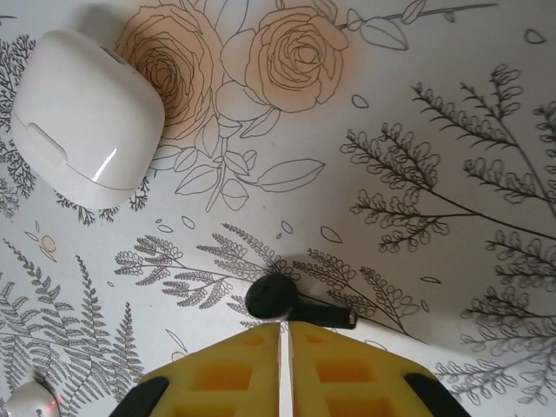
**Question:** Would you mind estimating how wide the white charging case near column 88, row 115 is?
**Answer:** Around 4.2 centimeters

